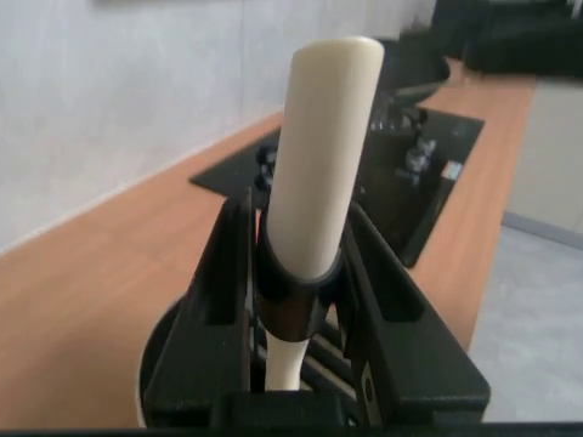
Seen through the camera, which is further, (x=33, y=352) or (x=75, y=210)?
(x=75, y=210)

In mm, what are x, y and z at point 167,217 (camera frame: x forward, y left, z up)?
(589, 190, 2)

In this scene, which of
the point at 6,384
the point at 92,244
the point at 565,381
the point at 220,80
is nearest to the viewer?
the point at 6,384

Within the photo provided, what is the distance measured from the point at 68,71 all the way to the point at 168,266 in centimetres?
29.6

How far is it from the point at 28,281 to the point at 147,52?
38.0 centimetres

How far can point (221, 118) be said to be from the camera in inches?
32.17

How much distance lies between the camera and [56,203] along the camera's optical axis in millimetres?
564

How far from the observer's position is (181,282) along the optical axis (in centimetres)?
47.6

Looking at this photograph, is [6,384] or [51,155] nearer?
[6,384]

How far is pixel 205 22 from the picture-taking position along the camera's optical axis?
0.67 metres

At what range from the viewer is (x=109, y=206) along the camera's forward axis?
60.2 centimetres

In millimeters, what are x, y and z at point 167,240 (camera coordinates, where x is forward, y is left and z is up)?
(544, 175, -31)

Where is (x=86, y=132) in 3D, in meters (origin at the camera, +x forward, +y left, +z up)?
(0.570, 0.306, 0.128)

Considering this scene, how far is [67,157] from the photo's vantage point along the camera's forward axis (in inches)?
21.86

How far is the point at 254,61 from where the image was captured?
0.82m

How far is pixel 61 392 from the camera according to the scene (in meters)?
0.34

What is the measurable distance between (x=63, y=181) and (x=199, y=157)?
270mm

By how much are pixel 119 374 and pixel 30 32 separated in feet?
1.34

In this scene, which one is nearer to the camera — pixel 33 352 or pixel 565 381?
pixel 33 352

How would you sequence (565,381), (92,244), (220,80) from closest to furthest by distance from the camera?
1. (92,244)
2. (220,80)
3. (565,381)

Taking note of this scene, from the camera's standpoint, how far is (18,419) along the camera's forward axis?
12.37 inches

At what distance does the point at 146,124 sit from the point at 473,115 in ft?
2.72

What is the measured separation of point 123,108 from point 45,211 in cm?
19.7
